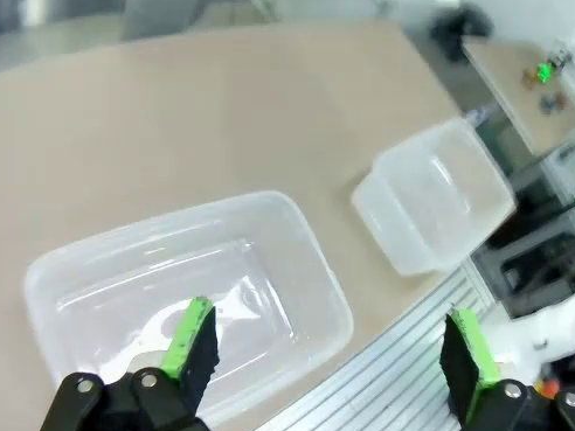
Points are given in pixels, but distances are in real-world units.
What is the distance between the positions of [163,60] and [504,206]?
2.705 ft

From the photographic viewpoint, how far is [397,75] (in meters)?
0.951

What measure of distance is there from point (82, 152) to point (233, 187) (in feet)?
0.729

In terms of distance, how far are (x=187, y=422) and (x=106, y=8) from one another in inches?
81.69

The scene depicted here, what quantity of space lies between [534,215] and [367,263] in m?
1.934

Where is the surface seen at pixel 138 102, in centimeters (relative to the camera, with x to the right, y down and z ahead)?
(-22.5, -16.9, 59.6)

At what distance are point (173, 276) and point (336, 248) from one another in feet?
0.850

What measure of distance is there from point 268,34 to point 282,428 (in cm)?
72.9

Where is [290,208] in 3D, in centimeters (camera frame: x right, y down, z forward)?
(0.3, -0.9, 52.1)

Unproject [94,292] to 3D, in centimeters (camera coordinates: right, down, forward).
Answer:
(-22.9, 9.1, 46.2)

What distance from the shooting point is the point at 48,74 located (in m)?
0.542

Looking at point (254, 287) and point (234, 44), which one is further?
point (234, 44)

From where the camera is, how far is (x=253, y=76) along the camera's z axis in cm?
72.6

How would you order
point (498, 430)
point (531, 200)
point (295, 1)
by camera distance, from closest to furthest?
point (498, 430)
point (295, 1)
point (531, 200)

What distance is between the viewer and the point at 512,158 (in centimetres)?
275.6

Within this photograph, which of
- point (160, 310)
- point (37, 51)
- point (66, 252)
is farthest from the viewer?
point (37, 51)

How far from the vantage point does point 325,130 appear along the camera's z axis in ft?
2.464

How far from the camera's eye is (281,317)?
1.846 feet

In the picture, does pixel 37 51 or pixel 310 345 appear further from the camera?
pixel 37 51

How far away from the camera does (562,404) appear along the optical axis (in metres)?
0.080

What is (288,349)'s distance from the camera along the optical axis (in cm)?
54.8

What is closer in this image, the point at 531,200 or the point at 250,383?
the point at 250,383

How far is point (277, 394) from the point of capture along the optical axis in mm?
514
